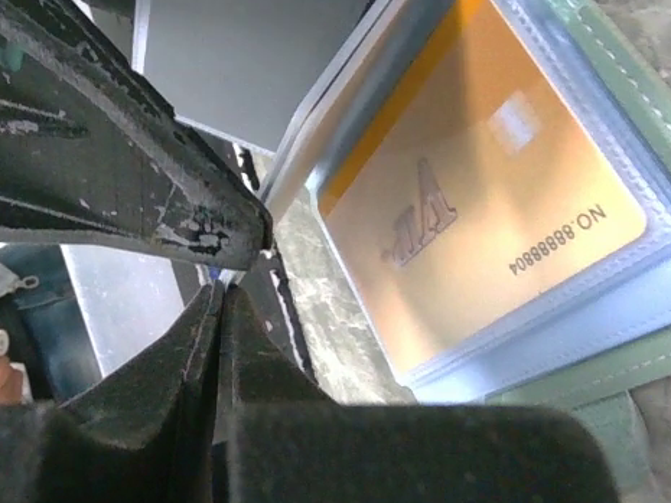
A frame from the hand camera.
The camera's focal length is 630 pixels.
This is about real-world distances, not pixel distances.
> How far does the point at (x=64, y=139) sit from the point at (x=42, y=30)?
0.9 in.
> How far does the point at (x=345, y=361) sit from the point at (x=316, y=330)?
0.7 in.
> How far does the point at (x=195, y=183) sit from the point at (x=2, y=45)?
1.4 in.
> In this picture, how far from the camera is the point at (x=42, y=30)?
3.0 in.
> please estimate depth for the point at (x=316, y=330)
9.2 in.
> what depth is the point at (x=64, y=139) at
3.8 in.
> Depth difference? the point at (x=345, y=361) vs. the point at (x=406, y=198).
2.7 in.
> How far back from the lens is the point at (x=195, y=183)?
3.9 in.
